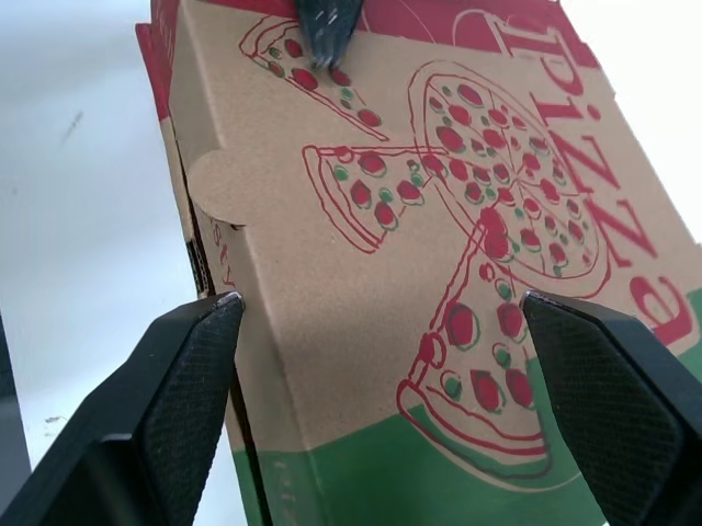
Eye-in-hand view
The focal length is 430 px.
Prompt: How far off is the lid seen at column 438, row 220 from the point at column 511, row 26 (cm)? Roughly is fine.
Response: 13 cm

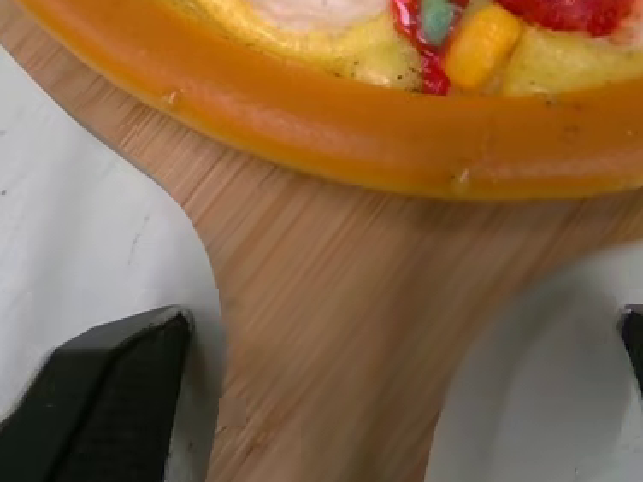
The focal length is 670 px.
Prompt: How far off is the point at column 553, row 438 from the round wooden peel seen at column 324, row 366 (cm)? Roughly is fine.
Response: 4 cm

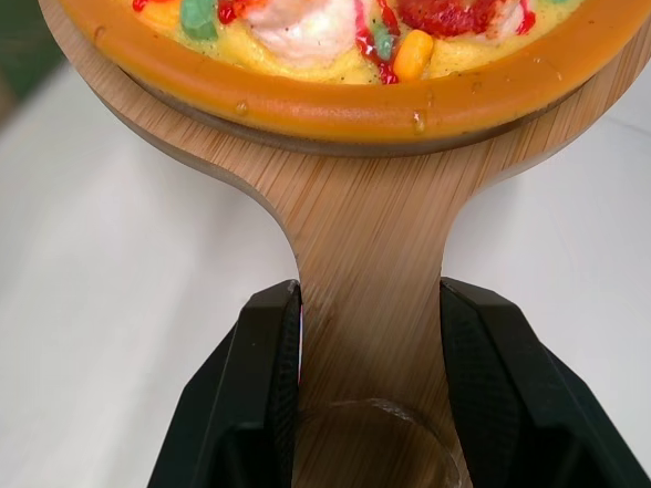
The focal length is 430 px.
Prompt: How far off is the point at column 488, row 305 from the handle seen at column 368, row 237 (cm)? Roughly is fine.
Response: 3 cm

